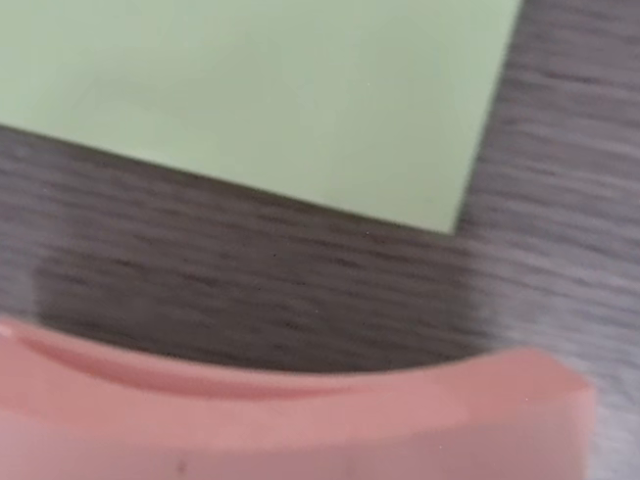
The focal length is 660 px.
Question: Guess how far the surface at 551,143 is from the lens.
Options: 45mm | 90mm
Answer: 90mm

Question: Determine whether the surface at 494,322 is positioned at a distance of less than 40mm from the camera.
Options: No | Yes
Answer: No

Question: From the camera's viewpoint, is the surface at 614,361 closer in than the surface at 462,141?
Options: No | Yes
Answer: No

